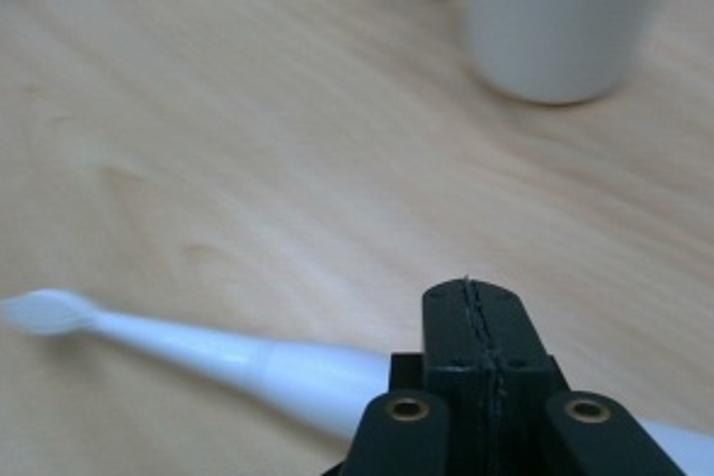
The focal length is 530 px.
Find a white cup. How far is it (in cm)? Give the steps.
Pixel: (552, 47)
Endpoints: (472, 52), (635, 52)
Size in pixels = 635 - 472 = 163 px
Actual size ≈ 6.1 cm
Depth = focal length · actual size / size in pixels = 530 · 6.1 / 163 = 19.8 cm
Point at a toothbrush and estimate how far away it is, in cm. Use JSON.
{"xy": [316, 382], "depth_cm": 13.8}
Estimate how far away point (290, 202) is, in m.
0.191
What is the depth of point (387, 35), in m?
0.235
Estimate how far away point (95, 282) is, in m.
0.177
